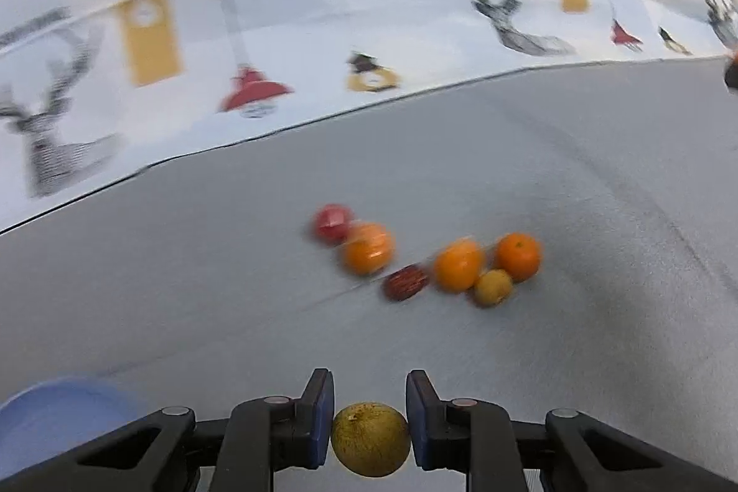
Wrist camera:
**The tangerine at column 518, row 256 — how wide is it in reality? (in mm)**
39 millimetres

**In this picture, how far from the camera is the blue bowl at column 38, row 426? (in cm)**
25.1 centimetres

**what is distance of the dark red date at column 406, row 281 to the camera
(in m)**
0.336 metres

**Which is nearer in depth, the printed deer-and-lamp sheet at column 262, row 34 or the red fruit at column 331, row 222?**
The red fruit

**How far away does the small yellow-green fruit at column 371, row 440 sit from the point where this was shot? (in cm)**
12.0 centimetres

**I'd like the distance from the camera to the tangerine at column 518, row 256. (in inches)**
13.4 inches

